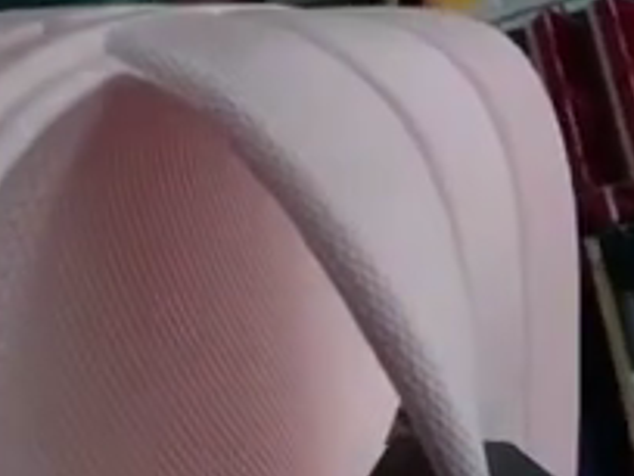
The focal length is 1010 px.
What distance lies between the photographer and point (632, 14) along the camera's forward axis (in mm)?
5468

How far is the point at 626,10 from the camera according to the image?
17.973ft

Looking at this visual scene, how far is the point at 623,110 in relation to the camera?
5408 millimetres

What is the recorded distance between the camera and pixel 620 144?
5.392 metres

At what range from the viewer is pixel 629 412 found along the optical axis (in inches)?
200.79
